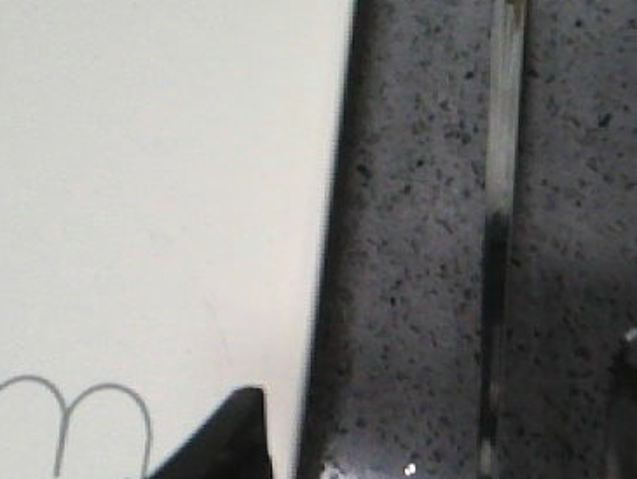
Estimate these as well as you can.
Looking at the wrist feed, should the fingers be moved up or down to point at the tray at pixel x=98, y=121? Answer: up
The fork at pixel x=496, y=245: how far in front of the fingers, along the direction the hand points in m? Digits only. Answer: 0.096
Along the approach axis only, how far from the fingertips to the tray at pixel x=98, y=121 in m? Digits only. Answer: 0.121
In this wrist-cam shot, is the fork at pixel x=496, y=245 on the left or the right side of the fingers? Answer: right
How far to the side of the end effector does the tray at pixel x=98, y=121 lie in m? Answer: 0.089 to the left
